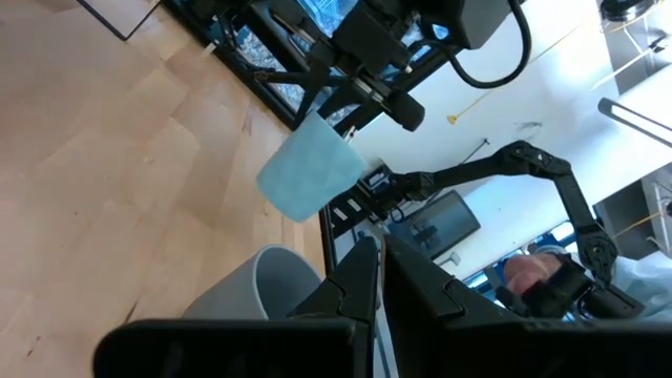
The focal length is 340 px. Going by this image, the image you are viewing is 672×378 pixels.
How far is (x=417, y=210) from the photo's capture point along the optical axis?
9.943 ft

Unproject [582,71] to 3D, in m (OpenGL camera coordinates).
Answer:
(1.896, 0.941, -2.623)

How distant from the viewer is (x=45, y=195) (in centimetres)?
22.8

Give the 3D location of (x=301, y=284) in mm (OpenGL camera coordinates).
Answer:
(-30, -74, -273)

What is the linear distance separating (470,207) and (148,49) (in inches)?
108.20

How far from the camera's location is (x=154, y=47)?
1.557 ft

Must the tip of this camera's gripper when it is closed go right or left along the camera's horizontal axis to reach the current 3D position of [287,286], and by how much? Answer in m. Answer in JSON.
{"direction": "left", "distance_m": 0.052}

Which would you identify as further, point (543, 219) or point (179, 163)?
point (543, 219)

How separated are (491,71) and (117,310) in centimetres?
295.1

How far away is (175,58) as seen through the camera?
50.9cm

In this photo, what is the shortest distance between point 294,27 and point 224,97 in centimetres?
28.7

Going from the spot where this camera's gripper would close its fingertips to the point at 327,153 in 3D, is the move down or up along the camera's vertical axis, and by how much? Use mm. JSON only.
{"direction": "up", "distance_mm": 57}

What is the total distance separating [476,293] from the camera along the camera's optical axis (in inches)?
2.63

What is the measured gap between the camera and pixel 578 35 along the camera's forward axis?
253.2cm

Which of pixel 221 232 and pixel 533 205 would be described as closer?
pixel 221 232

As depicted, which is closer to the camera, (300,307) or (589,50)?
(300,307)

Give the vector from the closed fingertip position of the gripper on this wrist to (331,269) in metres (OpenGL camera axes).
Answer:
(-0.022, -0.096, -0.401)

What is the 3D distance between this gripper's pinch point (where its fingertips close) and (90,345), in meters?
0.192

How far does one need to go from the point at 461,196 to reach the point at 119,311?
2.897m

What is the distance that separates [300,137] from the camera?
0.347m

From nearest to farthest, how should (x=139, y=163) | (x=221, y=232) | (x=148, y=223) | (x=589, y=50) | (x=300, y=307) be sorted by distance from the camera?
(x=300, y=307) → (x=148, y=223) → (x=139, y=163) → (x=221, y=232) → (x=589, y=50)

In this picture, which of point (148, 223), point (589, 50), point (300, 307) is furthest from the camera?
point (589, 50)

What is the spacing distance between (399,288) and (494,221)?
303.7 centimetres

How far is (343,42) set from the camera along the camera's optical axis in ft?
1.037

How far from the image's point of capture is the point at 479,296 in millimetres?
66

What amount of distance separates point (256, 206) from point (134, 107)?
0.581 ft

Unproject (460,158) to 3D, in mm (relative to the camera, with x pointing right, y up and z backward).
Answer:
(1044, 297, -2922)
